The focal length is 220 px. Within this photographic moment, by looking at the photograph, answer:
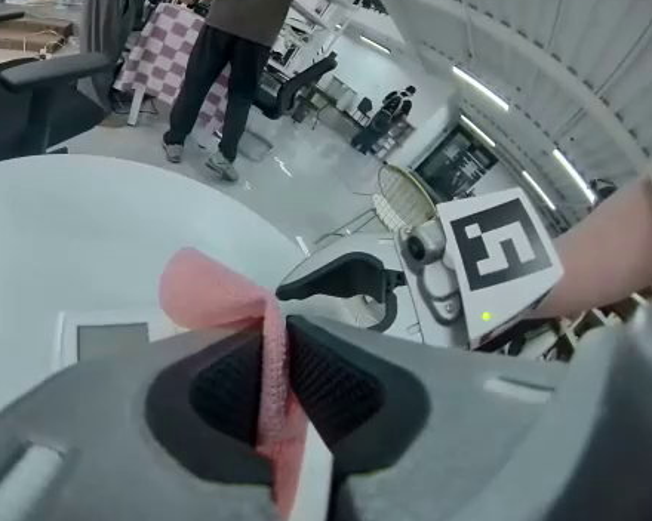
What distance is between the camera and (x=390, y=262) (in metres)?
0.182

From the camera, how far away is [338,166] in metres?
2.899

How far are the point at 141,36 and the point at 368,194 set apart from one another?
2.900 meters

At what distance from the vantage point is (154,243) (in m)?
0.168

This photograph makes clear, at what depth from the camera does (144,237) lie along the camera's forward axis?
0.534 ft

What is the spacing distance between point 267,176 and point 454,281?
5.733 ft

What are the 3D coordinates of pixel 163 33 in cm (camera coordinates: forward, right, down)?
(55.9, -78.6, -112.9)

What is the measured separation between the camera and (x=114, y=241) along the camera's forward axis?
0.139m

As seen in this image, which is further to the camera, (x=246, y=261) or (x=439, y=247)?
(x=246, y=261)

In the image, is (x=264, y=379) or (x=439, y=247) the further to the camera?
(x=439, y=247)

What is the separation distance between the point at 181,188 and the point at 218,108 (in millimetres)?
1347

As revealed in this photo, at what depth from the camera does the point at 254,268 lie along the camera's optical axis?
239 millimetres

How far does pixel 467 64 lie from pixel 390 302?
16.454 feet

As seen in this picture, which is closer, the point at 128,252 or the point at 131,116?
the point at 128,252

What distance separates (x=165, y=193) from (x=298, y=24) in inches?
138.07

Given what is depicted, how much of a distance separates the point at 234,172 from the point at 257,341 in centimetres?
148.3

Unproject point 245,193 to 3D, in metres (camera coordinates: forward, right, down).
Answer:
(1.372, -0.535, -0.442)

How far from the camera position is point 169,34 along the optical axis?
1.909 ft

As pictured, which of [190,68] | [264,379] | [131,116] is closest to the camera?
[264,379]

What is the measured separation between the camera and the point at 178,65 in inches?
29.46

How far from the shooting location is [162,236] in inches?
6.97

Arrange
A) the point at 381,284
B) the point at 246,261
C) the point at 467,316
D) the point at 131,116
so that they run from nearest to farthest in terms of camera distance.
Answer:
the point at 467,316
the point at 381,284
the point at 246,261
the point at 131,116

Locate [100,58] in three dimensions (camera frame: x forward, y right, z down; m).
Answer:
(0.192, -0.471, -0.410)
